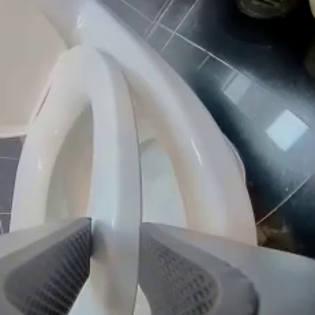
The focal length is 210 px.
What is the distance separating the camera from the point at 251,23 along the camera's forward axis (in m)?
0.511

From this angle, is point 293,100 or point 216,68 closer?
point 293,100

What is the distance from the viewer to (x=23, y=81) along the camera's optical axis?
0.336 m

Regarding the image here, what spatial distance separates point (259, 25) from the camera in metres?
0.498

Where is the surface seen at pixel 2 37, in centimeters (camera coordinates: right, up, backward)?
(-27.4, 20.9, -25.8)

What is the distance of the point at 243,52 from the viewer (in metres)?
0.536

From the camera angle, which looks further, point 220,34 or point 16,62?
point 220,34

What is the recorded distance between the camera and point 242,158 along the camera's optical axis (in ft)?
1.842

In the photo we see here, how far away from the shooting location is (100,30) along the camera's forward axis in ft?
0.942

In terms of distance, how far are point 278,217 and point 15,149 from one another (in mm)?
928

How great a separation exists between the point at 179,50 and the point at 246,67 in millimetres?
238

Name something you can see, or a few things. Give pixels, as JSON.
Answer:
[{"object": "seat", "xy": [107, 169]}]

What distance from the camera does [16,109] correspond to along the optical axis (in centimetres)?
37.4

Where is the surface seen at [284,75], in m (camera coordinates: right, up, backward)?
(0.338, 0.197, -0.483)

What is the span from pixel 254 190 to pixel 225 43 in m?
0.428

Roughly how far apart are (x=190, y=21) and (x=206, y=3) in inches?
3.25

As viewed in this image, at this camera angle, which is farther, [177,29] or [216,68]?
[177,29]

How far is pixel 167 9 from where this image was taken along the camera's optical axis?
65.8cm
